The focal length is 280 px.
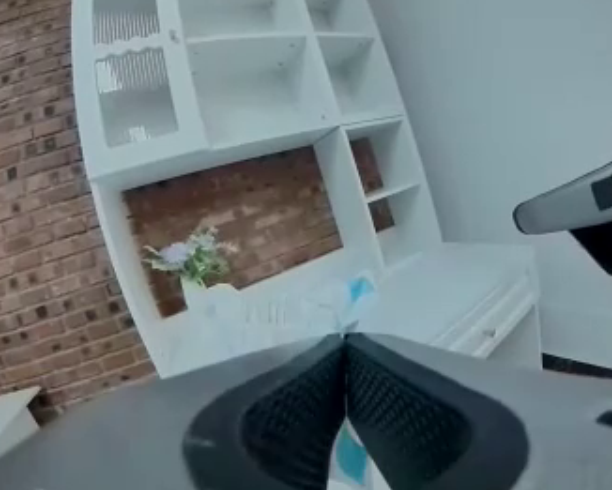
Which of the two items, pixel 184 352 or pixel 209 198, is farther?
pixel 209 198

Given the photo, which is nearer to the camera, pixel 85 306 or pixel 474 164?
pixel 85 306

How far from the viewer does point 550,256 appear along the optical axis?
2.914ft

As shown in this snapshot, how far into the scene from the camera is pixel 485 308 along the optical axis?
59.8 cm

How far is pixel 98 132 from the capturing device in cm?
57.5

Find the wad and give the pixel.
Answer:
[355, 288]

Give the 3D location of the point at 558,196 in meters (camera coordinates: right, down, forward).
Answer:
(0.161, -0.026, 0.139)

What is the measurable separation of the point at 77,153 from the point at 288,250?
0.84m

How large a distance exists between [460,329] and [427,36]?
3.957ft

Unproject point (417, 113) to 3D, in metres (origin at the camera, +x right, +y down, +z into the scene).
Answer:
(0.547, -0.640, 1.224)

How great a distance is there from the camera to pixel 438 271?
81.4cm

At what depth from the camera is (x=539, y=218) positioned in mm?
153

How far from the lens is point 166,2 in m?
0.58

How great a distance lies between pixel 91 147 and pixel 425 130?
1325 millimetres

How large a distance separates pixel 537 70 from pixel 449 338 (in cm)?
92.8

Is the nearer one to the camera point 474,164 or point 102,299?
point 102,299

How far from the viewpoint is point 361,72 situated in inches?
39.58

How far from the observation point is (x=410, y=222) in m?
1.10
